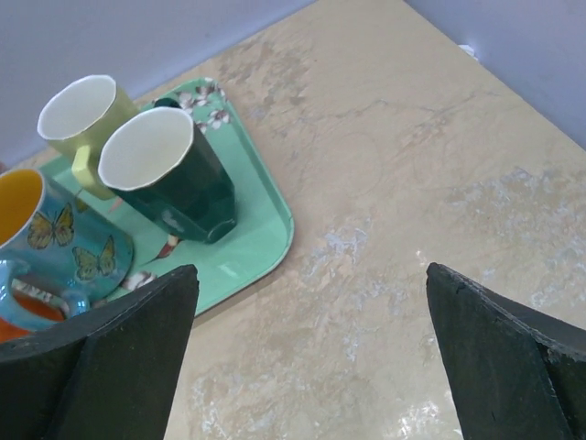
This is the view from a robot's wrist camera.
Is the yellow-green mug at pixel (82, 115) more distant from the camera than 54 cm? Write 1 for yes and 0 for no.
0

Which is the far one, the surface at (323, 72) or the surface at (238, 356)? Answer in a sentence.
Checking the surface at (323, 72) against the surface at (238, 356), the farther from the camera turns out to be the surface at (323, 72).

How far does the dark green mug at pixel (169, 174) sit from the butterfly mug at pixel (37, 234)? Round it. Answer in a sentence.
The Euclidean distance from the butterfly mug at pixel (37, 234) to the dark green mug at pixel (169, 174) measures 12 cm.

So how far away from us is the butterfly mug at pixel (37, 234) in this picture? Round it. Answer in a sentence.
The butterfly mug at pixel (37, 234) sits 31 cm from the camera.

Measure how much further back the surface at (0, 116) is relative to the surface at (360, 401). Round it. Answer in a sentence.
The depth of the surface at (0, 116) exceeds that of the surface at (360, 401) by 27 cm.

